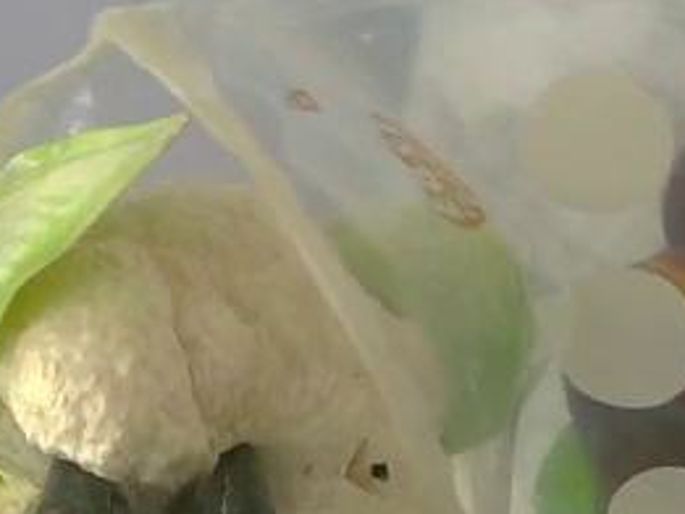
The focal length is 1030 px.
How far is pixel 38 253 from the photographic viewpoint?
0.405ft

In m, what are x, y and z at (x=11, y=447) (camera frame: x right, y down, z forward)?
(-0.042, 0.024, 0.126)

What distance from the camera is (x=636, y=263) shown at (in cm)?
22.2

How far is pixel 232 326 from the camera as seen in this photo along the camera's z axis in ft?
0.431

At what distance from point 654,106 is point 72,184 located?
147mm

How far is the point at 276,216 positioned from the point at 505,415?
5.3cm

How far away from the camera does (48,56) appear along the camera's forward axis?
593 mm

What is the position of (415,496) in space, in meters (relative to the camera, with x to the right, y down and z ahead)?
(0.010, 0.034, 0.146)

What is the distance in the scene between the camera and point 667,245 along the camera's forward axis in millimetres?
226

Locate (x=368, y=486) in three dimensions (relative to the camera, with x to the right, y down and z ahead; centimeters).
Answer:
(0.3, 3.2, 14.1)

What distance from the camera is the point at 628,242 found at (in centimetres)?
22.2

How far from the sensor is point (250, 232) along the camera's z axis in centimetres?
14.4

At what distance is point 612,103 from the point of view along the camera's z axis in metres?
0.229

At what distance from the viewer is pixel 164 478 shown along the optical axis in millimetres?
120
